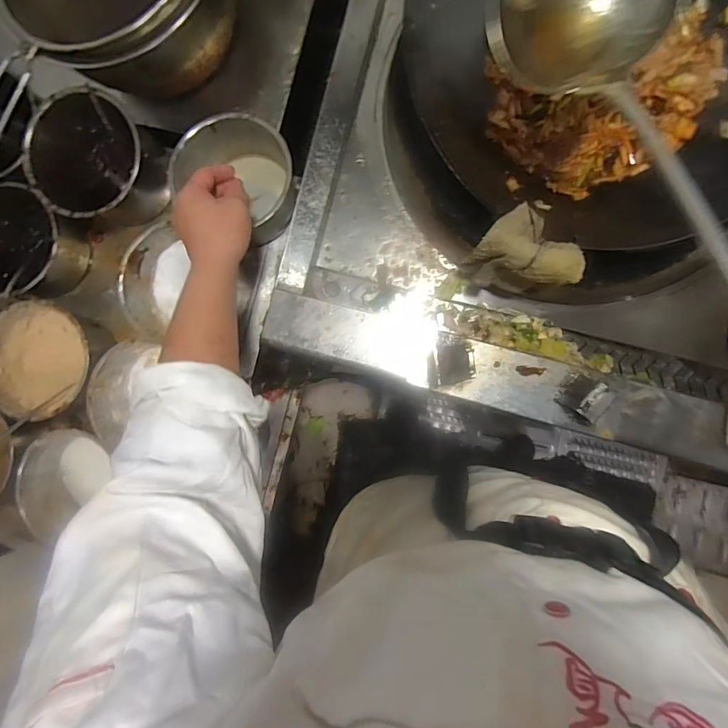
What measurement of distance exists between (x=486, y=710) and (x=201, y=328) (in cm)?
32.7

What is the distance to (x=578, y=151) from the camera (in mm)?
564

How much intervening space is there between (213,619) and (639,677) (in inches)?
8.80

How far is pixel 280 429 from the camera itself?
1.038 meters

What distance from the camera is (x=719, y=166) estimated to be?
473 mm

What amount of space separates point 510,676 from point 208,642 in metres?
0.152

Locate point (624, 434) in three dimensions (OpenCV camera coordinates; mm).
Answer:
(328, 87, 576)

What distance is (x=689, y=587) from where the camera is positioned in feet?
1.126

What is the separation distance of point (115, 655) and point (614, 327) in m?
0.648

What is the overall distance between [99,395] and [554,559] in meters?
0.549

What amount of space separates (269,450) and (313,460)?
0.424 meters

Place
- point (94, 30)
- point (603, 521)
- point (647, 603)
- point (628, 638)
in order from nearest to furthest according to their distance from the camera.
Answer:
1. point (628, 638)
2. point (647, 603)
3. point (603, 521)
4. point (94, 30)

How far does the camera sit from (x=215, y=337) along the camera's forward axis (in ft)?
1.301

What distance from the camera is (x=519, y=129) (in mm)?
564

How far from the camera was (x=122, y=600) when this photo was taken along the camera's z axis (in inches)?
9.55

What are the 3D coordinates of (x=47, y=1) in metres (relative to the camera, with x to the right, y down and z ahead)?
(-0.384, -0.441, 0.515)

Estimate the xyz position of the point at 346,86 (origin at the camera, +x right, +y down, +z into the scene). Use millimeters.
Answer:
(-25, -399, 624)

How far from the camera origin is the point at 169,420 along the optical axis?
0.349m

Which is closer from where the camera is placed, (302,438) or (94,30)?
(94,30)

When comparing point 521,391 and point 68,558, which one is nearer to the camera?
point 68,558

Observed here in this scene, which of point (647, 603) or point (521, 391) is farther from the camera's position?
point (521, 391)

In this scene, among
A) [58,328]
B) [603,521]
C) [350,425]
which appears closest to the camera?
[603,521]

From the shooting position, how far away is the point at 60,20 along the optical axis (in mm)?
531
